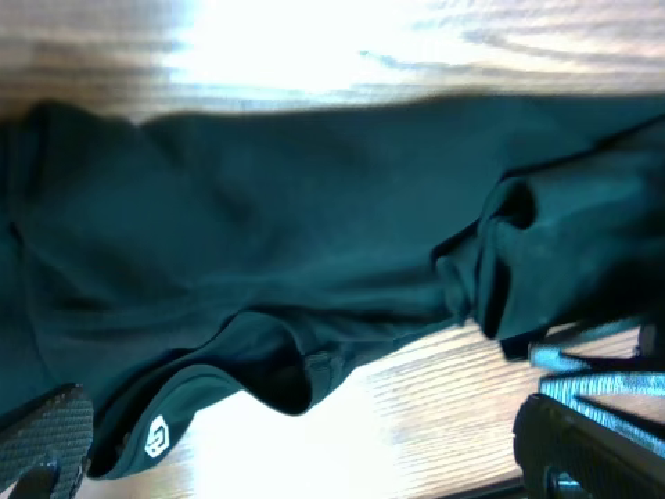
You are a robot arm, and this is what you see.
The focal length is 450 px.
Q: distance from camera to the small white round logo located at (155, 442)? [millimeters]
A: 228 millimeters.
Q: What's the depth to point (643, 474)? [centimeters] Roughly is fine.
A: 6 centimeters.
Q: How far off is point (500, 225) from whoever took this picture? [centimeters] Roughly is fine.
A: 24 centimeters.
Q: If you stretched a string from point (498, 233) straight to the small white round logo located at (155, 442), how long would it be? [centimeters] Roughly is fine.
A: 21 centimeters.
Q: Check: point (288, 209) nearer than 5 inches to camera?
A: No.
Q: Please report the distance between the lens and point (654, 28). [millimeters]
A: 243 millimeters.
